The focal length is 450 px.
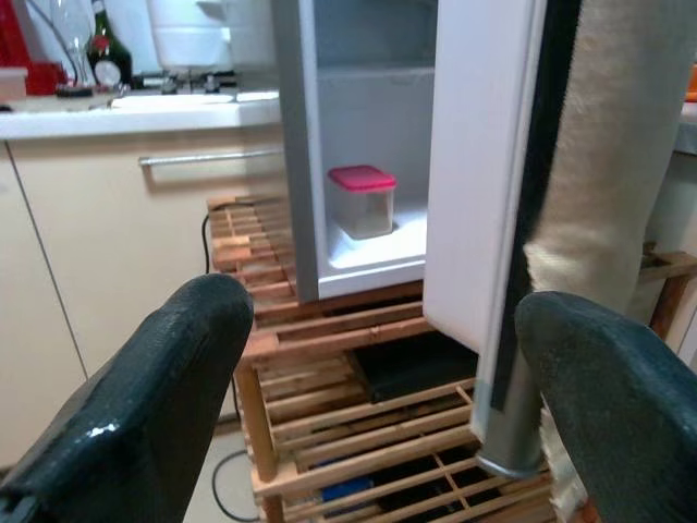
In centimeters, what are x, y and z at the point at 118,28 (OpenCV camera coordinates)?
(-54.1, -54.7, 99.2)

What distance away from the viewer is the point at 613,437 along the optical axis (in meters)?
0.070

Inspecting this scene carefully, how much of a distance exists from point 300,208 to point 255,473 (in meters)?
0.290

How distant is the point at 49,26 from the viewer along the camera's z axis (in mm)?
944

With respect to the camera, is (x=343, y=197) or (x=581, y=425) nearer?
(x=581, y=425)

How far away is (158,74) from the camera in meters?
0.978

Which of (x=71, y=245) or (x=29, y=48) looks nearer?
(x=71, y=245)

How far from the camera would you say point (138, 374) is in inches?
2.39

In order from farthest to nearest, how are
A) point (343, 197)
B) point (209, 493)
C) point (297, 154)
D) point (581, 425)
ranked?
point (209, 493), point (343, 197), point (297, 154), point (581, 425)

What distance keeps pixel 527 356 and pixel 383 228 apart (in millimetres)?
426

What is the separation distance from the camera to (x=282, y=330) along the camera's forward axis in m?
0.416

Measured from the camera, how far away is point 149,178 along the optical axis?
2.455 feet

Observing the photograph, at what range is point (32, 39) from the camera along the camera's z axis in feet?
3.084

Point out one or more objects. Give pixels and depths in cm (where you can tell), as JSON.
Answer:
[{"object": "fridge door", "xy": [484, 163]}, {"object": "pink lid", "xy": [363, 177], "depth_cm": 51.8}]

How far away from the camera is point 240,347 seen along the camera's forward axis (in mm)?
97

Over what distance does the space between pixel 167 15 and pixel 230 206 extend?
1.516 ft

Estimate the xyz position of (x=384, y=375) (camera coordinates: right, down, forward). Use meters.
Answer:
(0.042, 0.145, 0.582)

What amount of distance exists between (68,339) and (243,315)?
2.924 feet
